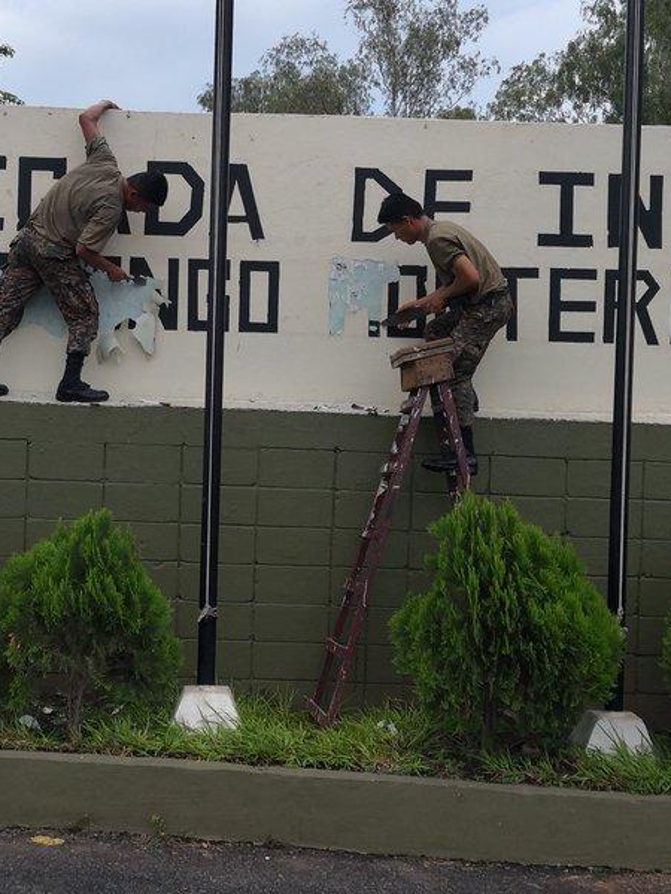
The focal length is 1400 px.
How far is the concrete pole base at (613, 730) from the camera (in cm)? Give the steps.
Edges: (573, 737), (651, 737)
Actual span: about 32.0 cm
Span in the image = 651 - 573 = 78 px
Distance = focal length * actual span / span in the image = 1400 * 32.0 / 78 = 574.4 cm
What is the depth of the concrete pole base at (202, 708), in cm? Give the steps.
Edges: (173, 717), (239, 717)
Actual span: about 27.8 cm
Span in the image = 239 - 173 = 66 px
Distance = focal length * actual span / span in the image = 1400 * 27.8 / 66 = 589.7 cm
